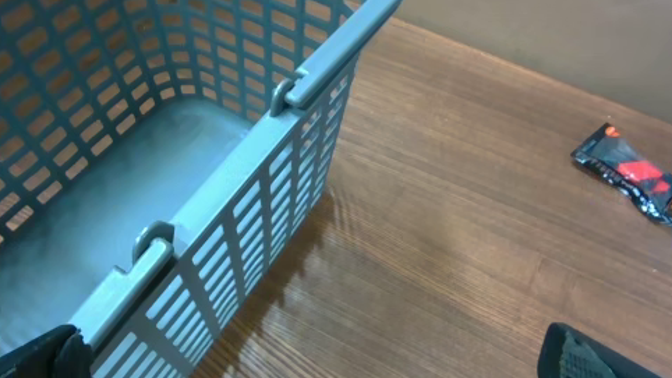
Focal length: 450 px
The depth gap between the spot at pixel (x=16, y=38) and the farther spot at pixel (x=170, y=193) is 4.9 inches.
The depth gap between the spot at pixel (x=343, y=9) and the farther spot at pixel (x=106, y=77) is 4.0 inches.
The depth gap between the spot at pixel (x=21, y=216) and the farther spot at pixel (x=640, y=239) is 3.1 inches.
